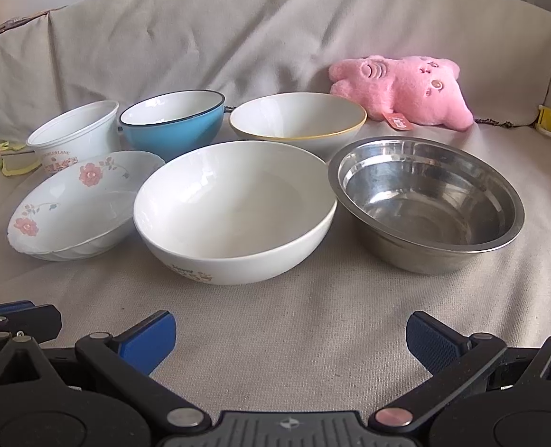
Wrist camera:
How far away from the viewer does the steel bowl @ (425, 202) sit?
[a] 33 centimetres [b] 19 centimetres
[a]

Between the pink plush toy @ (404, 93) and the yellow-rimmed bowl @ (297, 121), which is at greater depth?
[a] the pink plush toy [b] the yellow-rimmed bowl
[a]

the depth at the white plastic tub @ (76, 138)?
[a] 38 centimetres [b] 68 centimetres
[a]

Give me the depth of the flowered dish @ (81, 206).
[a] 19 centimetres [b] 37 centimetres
[b]

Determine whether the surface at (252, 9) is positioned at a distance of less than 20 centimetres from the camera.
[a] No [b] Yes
[a]

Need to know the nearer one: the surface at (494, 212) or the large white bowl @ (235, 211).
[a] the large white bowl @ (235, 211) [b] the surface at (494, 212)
[b]

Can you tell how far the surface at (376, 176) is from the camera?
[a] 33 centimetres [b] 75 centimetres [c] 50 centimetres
[a]

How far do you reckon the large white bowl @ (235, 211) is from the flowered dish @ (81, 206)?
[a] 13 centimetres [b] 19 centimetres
[b]

